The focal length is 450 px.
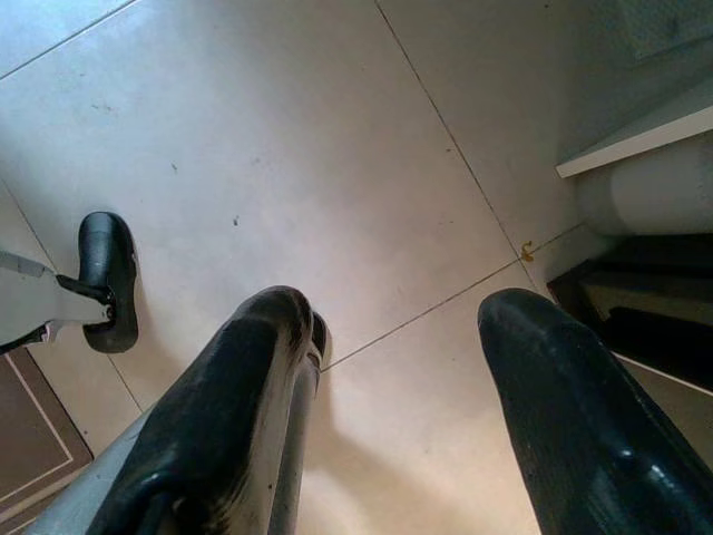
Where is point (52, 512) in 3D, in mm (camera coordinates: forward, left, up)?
(86, 59, -48)

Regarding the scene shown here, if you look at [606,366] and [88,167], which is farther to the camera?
[88,167]

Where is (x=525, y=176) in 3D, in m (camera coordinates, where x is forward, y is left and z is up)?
(0.649, -0.243, 0.127)

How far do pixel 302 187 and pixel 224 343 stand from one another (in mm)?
579

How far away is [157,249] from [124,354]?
159 mm

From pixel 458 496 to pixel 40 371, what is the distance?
2.095 feet

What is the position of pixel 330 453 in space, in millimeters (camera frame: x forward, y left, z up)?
(666, 40, -280)

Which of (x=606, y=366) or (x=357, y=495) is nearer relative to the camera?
(x=606, y=366)

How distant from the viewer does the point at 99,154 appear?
61.7 cm

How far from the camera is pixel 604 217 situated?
0.61 m

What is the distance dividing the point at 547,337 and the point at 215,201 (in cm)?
61.2

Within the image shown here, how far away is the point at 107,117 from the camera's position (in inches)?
24.13

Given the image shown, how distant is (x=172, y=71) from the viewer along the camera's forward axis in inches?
24.08

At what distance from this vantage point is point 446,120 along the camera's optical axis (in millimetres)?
636

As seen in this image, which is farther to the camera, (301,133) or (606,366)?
(301,133)

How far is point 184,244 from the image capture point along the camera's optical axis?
633mm

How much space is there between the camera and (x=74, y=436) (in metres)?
0.63

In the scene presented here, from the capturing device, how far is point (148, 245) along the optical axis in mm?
631

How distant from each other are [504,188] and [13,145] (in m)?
0.69

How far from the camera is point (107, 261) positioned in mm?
599

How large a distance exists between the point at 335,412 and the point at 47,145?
1.809ft
